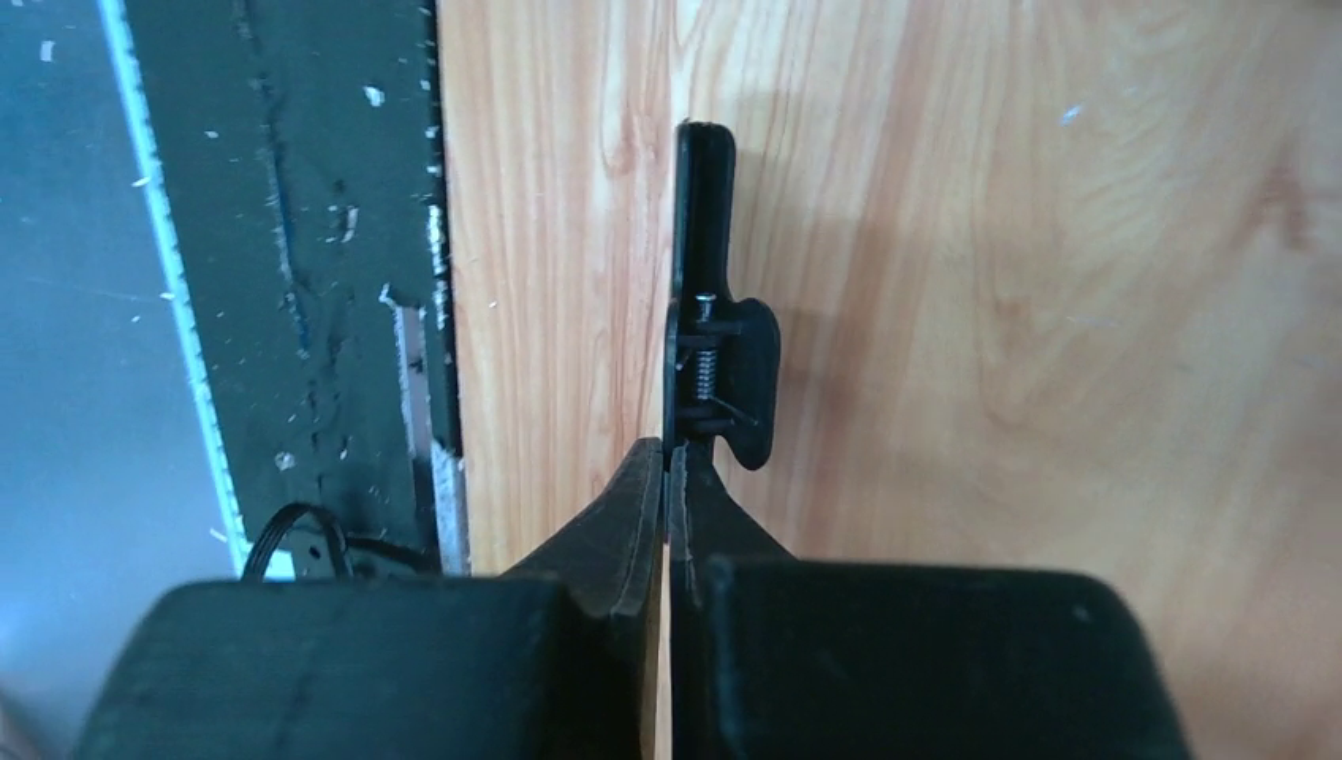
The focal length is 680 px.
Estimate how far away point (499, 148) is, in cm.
19.4
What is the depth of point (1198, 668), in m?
0.17
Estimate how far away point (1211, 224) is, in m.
0.14
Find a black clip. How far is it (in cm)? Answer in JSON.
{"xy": [724, 341], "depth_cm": 14.0}
